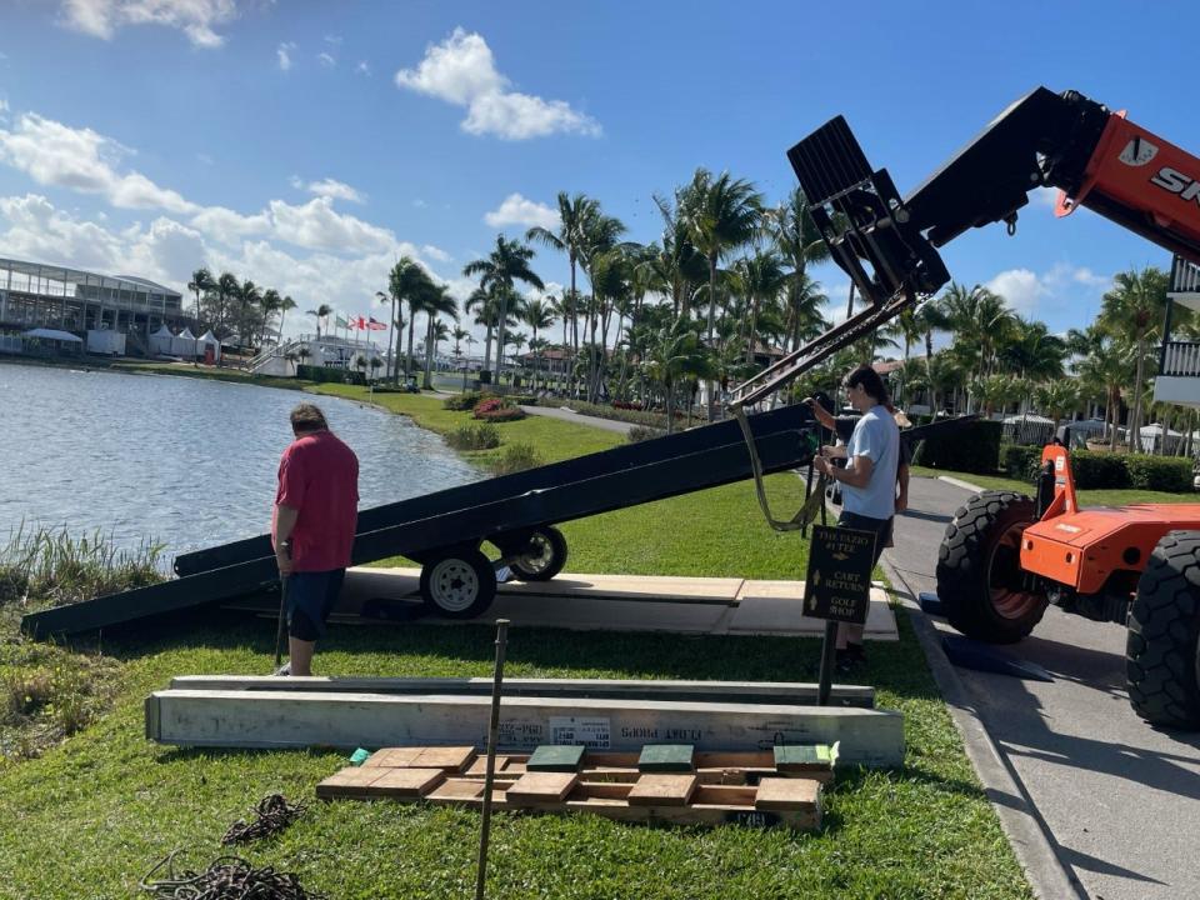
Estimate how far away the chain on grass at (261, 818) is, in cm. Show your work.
Edges: (225, 845), (283, 795)
Physical span ~ 34.5 cm
Span in pixels = sqrt((283 - 225)**2 + (845 - 795)**2) = 77 px
Focal length ~ 980 px
Distance = focal length * physical span / span in pixels = 980 * 34.5 / 77 = 439.1 cm
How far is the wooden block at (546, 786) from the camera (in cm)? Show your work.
Edges: (507, 788), (574, 788)
Physical span ~ 30.6 cm
Span in pixels = 574 - 507 = 67 px
Distance = focal length * physical span / span in pixels = 980 * 30.6 / 67 = 447.6 cm
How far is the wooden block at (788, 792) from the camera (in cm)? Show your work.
Edges: (755, 794), (821, 796)
Physical span ~ 28.9 cm
Span in pixels = sqrt((821 - 755)**2 + (796 - 794)**2) = 66 px
Distance = focal length * physical span / span in pixels = 980 * 28.9 / 66 = 429.1 cm
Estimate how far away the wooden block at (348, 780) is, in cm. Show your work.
Edges: (316, 793), (388, 768)
Physical span ~ 36.5 cm
Span in pixels = sqrt((388 - 316)**2 + (793 - 768)**2) = 76 px
Distance = focal length * physical span / span in pixels = 980 * 36.5 / 76 = 470.7 cm
